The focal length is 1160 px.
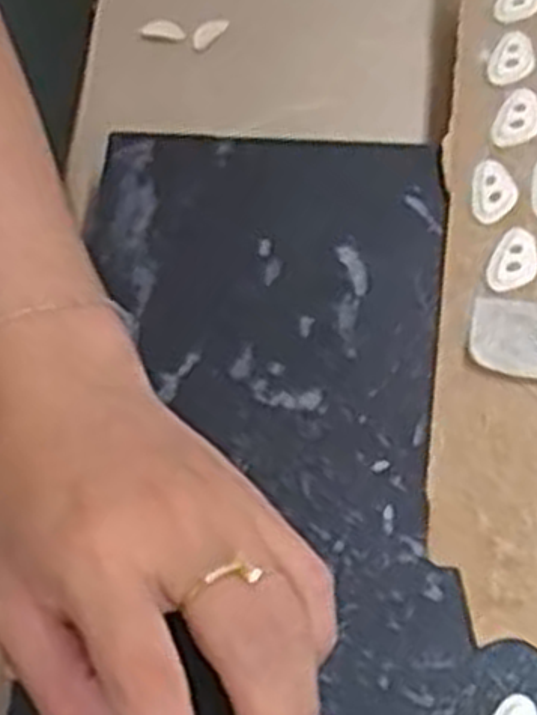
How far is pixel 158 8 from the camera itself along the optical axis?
1.647 feet

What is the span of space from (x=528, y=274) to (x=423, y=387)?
0.182 ft

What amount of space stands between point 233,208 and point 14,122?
83 millimetres

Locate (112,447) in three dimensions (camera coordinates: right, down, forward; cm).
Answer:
(-4.4, 2.5, 33.5)

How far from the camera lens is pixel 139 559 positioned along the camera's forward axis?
12.14 inches

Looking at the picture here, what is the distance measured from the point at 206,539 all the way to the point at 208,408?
8.7cm

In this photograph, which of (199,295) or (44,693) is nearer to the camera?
(44,693)

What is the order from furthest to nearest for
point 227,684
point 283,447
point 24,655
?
point 283,447
point 24,655
point 227,684

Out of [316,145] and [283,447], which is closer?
[283,447]

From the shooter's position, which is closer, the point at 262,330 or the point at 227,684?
the point at 227,684

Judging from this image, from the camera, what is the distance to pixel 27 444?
34.2 cm

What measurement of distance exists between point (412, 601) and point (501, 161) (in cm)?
16.4

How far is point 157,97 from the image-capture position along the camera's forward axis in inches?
19.11

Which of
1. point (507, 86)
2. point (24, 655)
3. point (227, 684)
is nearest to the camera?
point (227, 684)

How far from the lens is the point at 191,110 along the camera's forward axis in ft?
1.58

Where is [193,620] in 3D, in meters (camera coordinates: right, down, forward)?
(-0.019, 0.067, 0.302)

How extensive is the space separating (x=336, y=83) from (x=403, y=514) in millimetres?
192

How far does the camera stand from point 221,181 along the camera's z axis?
43.5cm

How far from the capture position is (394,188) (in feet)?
1.41

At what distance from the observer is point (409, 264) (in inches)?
16.24

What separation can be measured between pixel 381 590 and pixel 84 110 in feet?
0.79

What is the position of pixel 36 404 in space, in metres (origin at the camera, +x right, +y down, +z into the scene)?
(-0.068, 0.014, 0.352)

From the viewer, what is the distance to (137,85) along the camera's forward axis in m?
0.49
